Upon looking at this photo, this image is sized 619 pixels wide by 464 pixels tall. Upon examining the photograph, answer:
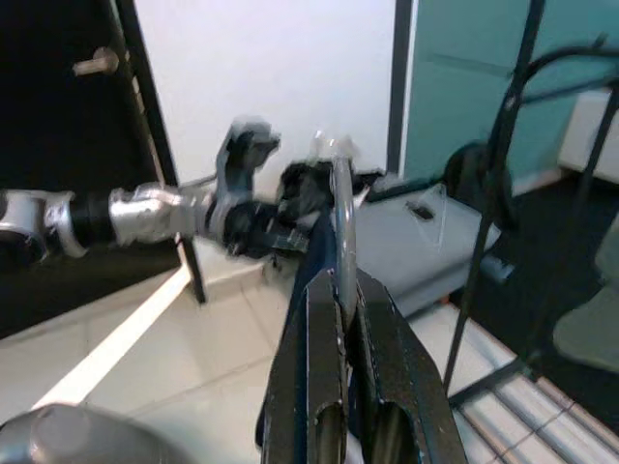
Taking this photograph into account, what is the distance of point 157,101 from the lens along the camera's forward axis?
1.104 meters

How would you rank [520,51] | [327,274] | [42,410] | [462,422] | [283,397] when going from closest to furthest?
[283,397]
[327,274]
[42,410]
[520,51]
[462,422]

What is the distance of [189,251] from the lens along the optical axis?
1292 mm

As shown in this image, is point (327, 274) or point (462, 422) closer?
point (327, 274)

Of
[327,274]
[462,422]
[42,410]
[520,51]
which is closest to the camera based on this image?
[327,274]

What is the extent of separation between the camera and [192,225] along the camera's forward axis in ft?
1.398

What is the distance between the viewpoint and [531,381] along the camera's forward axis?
951mm

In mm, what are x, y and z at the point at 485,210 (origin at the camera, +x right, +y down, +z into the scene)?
(306, -31, 684)

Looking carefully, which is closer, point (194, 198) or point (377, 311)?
point (377, 311)

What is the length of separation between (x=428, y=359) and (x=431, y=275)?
2.993 feet

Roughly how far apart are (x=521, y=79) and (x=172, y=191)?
0.551 m

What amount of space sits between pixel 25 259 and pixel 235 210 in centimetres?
20.2

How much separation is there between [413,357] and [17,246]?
40.5 cm

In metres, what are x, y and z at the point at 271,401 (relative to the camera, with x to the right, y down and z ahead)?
(-0.007, 0.029, 0.065)

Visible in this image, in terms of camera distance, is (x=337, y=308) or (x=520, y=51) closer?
(x=337, y=308)

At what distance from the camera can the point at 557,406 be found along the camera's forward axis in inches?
37.53

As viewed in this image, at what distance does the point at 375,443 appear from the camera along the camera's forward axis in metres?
0.066

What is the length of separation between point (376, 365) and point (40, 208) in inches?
16.24

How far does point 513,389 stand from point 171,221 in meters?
0.923

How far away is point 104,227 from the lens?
0.400 m

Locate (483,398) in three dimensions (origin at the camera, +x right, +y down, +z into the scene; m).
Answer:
(0.413, 0.413, 0.931)

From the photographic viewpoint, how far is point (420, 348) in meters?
0.074

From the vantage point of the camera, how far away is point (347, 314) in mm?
81
